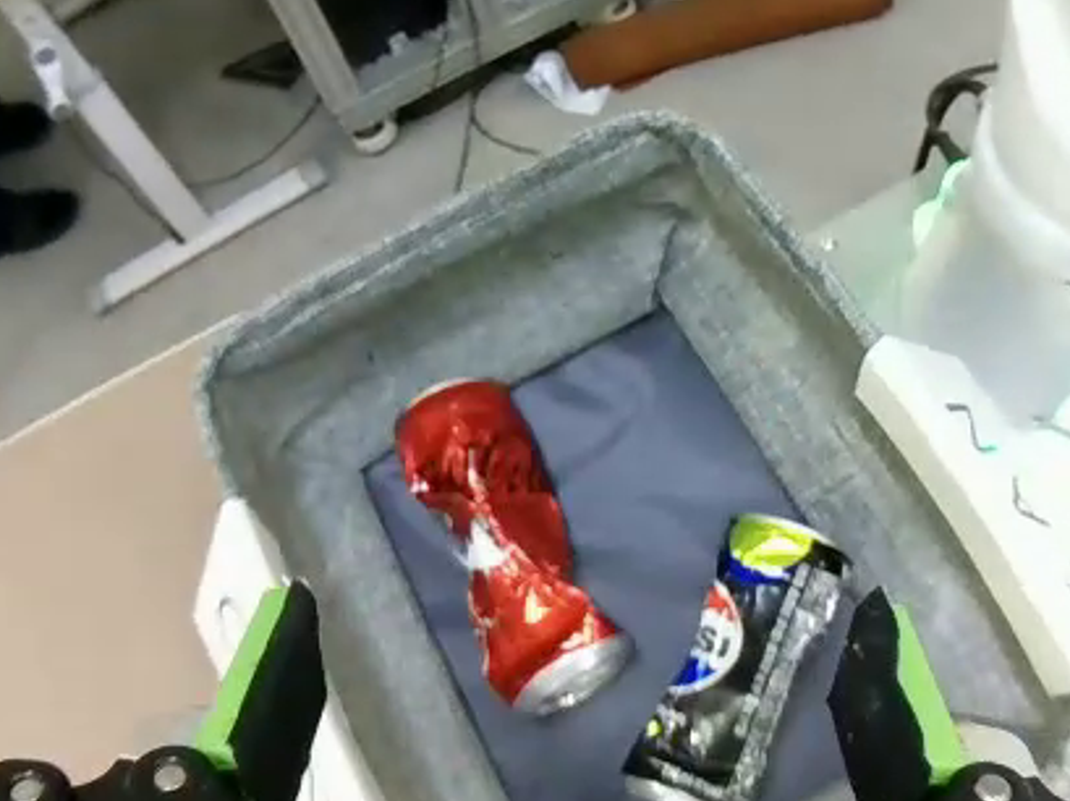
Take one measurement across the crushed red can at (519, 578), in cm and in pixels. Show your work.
Real size ≈ 13.3 cm
Opposite edges: (432, 391), (577, 702)
Size in pixels = √((577 - 432)² + (702 - 391)²) = 343 px
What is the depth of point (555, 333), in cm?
41.5
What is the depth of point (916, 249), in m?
0.530
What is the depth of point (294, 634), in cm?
13.1
